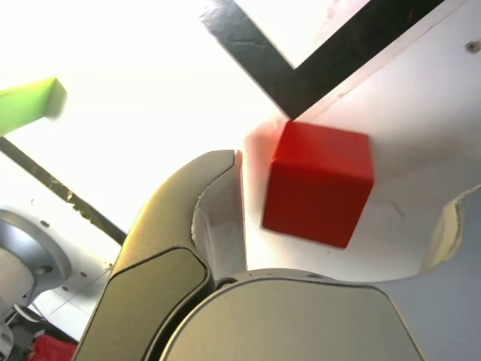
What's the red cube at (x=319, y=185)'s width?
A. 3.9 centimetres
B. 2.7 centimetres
A.
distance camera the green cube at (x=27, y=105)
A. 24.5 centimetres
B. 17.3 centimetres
B.
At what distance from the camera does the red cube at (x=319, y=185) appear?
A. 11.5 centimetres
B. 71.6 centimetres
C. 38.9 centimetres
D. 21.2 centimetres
A.
